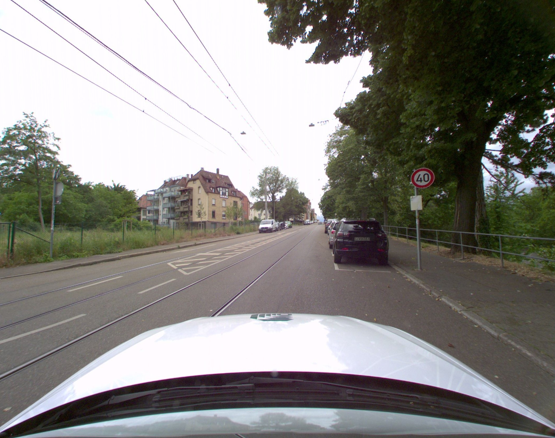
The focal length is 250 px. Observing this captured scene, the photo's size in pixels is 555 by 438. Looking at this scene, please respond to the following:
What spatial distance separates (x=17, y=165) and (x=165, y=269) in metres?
40.3

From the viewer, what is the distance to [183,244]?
17.1 metres

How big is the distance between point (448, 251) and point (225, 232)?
2157cm

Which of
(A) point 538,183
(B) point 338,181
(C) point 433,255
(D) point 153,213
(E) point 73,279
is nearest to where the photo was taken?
(E) point 73,279

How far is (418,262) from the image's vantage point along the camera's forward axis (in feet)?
27.5

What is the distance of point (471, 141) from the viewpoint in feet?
32.3

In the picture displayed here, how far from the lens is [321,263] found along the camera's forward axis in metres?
9.03

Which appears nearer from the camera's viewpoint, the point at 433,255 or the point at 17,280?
the point at 17,280

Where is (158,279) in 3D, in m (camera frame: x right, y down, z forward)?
(-3.27, 1.64, 6.84)

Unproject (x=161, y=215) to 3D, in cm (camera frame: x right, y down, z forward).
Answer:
(-3511, -96, 7524)

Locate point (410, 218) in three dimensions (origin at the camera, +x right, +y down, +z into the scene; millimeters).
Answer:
(18745, -28, 36856)

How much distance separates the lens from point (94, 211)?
167 feet

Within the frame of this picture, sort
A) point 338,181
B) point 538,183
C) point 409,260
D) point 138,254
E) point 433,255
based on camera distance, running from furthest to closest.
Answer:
point 338,181, point 538,183, point 138,254, point 433,255, point 409,260

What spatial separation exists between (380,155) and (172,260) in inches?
458

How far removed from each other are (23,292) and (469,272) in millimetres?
10900

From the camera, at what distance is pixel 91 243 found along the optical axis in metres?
12.3

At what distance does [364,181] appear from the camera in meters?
20.7

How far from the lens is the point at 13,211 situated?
40278mm

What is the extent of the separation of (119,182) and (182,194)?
20.0 meters

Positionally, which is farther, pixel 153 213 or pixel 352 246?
pixel 153 213

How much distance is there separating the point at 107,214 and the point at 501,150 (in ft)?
200

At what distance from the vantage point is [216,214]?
6431 centimetres
